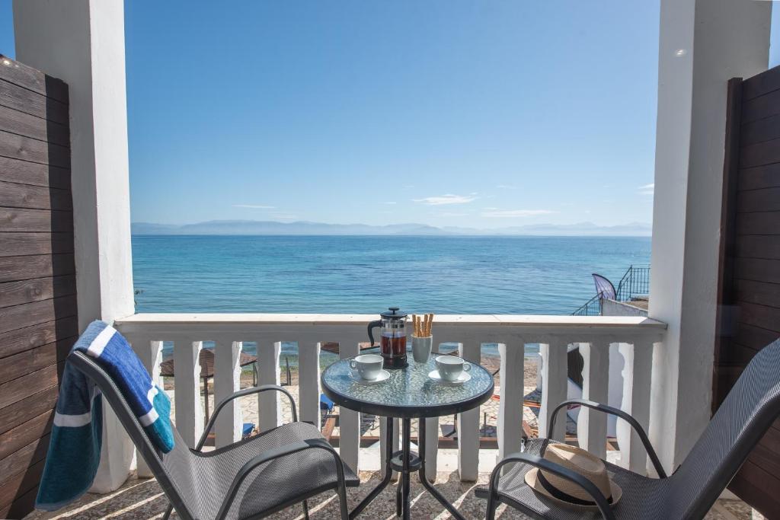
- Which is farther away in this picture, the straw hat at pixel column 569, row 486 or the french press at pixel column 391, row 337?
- The french press
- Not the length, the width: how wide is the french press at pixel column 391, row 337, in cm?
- 13.7 cm
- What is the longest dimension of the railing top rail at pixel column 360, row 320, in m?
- 2.398 m
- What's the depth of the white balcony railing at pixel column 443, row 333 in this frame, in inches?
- 77.5 in
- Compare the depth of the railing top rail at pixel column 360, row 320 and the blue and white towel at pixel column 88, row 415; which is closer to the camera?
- The blue and white towel
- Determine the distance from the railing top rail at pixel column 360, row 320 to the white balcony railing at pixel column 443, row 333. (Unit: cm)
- 36.8 cm
